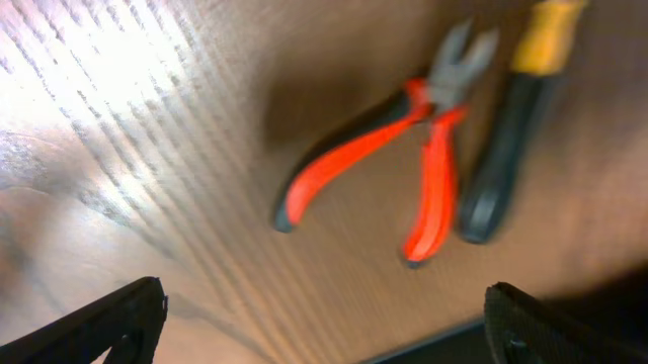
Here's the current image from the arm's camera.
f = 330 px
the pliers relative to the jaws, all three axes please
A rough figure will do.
Roughly 50 millimeters to the right, 56 millimeters up and 60 millimeters forward.
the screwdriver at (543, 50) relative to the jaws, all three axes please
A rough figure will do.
Roughly 78 millimeters to the right, 64 millimeters up and 54 millimeters forward.
